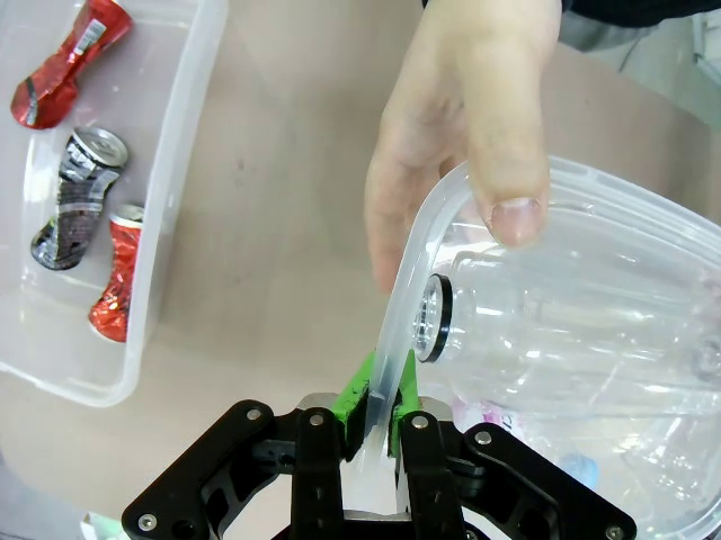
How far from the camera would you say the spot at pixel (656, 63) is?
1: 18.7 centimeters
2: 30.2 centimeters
2
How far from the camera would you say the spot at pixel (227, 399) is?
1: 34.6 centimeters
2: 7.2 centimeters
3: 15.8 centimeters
1
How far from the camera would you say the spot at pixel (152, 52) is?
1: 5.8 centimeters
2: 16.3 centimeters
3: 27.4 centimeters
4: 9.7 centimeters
3
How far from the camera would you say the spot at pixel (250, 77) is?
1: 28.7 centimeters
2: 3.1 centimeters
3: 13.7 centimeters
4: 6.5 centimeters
1
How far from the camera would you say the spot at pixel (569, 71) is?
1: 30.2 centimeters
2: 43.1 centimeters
1
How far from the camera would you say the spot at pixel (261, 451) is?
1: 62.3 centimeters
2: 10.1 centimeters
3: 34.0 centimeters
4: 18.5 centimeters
2
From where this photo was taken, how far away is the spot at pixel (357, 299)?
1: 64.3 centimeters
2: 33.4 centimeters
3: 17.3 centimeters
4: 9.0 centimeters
2
